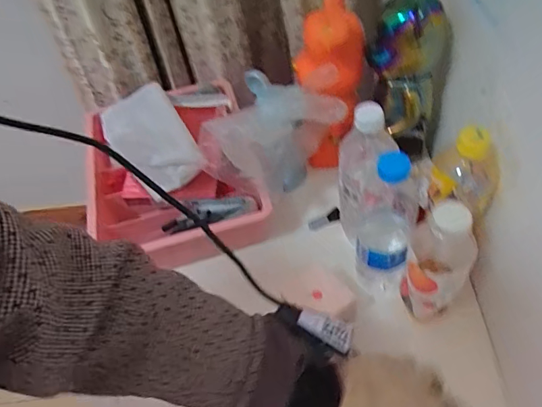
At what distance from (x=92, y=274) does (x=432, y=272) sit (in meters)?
0.326

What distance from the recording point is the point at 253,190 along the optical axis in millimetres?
623

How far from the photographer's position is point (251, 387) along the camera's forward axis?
1.228 feet

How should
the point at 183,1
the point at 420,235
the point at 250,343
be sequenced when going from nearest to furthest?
the point at 250,343
the point at 420,235
the point at 183,1

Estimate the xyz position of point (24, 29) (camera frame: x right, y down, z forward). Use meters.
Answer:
(-0.560, -0.397, 1.109)

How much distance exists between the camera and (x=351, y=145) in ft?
1.711

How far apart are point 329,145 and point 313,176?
7.3cm

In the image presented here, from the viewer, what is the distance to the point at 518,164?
19.37 inches

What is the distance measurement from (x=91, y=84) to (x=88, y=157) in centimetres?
35.1

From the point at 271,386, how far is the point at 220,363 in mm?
47

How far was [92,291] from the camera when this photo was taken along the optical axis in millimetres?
312

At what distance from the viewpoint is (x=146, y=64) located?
39.80 inches

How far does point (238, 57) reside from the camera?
103.1cm

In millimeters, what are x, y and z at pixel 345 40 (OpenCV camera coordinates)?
(92, -199, 564)

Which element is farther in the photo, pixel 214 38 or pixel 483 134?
pixel 214 38

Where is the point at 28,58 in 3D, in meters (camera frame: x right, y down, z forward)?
(-0.587, -0.352, 1.179)

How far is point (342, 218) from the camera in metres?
0.674

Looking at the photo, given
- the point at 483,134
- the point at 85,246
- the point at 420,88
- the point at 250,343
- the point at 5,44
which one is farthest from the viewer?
the point at 5,44

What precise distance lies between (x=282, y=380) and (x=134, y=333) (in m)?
0.123

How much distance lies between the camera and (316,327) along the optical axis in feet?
1.307

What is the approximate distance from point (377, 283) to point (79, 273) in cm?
39.1

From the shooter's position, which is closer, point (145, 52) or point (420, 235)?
point (420, 235)

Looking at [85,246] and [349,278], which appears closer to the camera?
[85,246]
